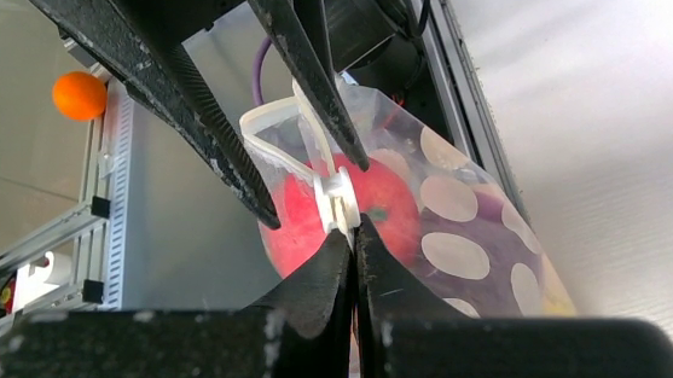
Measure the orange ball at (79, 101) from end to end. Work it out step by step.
Real size ≈ 7.4 cm
Opposite edges: (79, 71), (79, 120)
Apparent size = 120 - 71 = 49 px
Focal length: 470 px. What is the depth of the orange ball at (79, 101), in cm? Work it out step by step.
Depth = focal length * real size / apparent size = 470 * 7.4 / 49 = 71.0 cm
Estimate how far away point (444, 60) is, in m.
0.44
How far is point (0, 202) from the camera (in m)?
1.03
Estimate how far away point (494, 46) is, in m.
0.43
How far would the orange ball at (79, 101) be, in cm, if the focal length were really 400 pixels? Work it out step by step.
Depth = focal length * real size / apparent size = 400 * 7.4 / 49 = 60.4 cm
